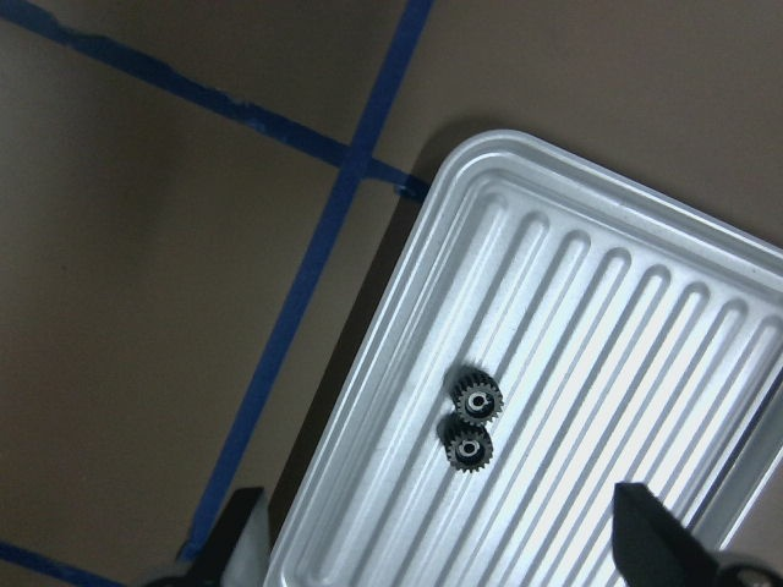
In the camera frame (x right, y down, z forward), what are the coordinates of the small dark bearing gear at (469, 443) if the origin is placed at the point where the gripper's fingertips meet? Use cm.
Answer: [2.2, 1.1, 10.2]
